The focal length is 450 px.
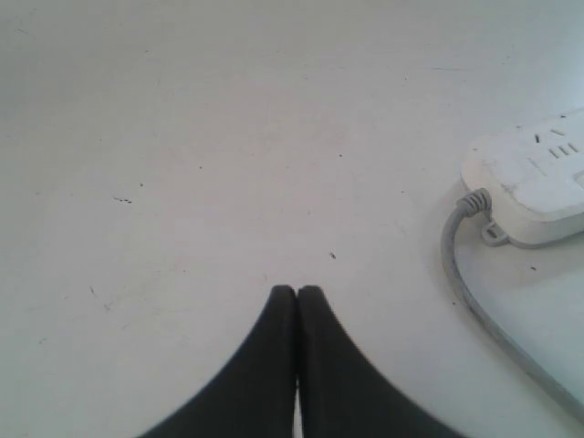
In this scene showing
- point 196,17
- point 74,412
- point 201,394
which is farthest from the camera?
point 196,17

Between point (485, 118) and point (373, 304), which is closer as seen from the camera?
point (373, 304)

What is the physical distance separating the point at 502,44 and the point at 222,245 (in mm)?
294

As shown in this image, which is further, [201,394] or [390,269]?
[390,269]

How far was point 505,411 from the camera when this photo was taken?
0.636ft

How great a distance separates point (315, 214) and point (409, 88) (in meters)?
0.15

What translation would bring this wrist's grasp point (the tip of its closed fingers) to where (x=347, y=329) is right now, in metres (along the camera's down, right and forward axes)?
(0.034, 0.027, 0.107)

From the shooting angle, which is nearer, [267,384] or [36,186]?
[267,384]

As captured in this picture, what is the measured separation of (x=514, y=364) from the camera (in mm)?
210

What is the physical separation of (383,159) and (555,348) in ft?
0.48

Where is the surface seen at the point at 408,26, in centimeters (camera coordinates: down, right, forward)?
(-16.0, 10.9, 42.0)

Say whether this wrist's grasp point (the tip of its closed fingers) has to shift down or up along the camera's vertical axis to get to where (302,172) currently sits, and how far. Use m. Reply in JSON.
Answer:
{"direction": "up", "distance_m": 0.049}

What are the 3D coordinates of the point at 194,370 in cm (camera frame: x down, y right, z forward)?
(8.2, -4.6, 21.7)

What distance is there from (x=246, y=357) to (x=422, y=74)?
1.089 ft

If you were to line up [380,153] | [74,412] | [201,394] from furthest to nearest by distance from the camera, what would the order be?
[380,153], [74,412], [201,394]

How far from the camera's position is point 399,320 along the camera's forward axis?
22.5 centimetres

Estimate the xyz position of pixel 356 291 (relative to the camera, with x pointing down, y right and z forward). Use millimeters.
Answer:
(49, 35, 238)

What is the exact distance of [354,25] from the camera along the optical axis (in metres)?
0.43

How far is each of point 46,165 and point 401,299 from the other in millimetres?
263

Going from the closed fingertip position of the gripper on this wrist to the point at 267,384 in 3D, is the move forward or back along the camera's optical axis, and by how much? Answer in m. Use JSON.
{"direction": "back", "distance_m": 0.047}

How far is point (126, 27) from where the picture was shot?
0.47 metres

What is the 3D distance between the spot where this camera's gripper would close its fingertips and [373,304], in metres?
0.12

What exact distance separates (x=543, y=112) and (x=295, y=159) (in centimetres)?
17.7

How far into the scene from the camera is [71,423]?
0.21 meters

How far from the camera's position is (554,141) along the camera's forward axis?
0.880ft

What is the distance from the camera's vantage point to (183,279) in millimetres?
252

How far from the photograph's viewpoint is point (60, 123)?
0.36 meters
